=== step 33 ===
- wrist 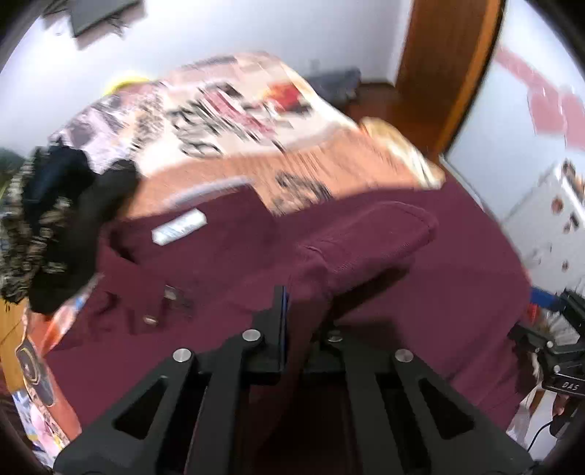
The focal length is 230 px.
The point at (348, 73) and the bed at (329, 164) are 131.3 centimeters apart.
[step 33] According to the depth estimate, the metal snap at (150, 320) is 17.0 centimeters from the camera.
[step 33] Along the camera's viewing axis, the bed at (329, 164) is 31.9 centimeters out.
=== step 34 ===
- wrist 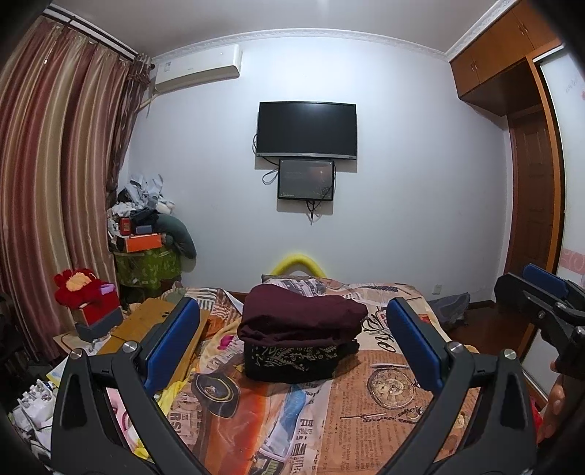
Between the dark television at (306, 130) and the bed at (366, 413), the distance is 159.9 centimeters.
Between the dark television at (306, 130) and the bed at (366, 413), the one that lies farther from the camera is the dark television.
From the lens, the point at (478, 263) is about 159.1 centimeters away.
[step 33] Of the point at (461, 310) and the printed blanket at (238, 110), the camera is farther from the printed blanket at (238, 110).
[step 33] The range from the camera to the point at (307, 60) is 120.6 centimeters.
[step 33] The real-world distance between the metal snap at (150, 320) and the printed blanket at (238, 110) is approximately 43.7 centimeters.
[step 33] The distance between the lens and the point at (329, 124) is 40.8 centimeters.
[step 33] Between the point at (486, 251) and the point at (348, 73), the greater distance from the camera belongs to the point at (348, 73).
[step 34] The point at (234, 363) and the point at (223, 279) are 131.9 centimeters apart.
